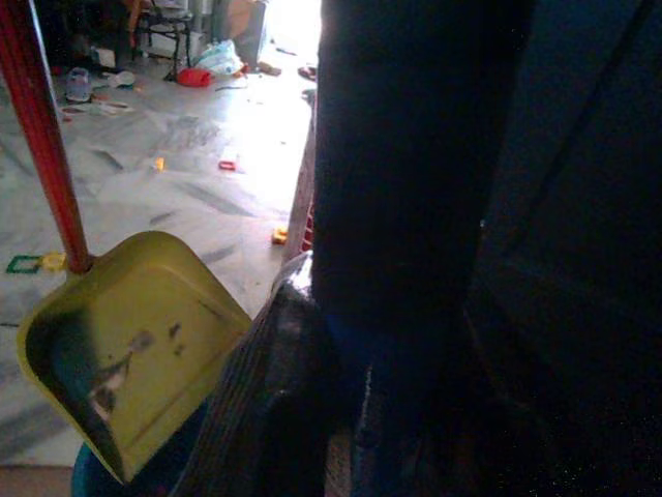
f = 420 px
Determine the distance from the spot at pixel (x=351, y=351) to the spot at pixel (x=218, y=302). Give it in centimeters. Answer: about 59.1 cm
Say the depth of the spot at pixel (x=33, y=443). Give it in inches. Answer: about 33.3 in
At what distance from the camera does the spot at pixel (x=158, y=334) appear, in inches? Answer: about 22.8 in
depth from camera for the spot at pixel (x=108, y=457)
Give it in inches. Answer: about 20.6 in
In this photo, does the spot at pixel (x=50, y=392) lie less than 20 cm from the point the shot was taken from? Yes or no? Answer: no
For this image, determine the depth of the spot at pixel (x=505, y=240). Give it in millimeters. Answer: about 507 mm
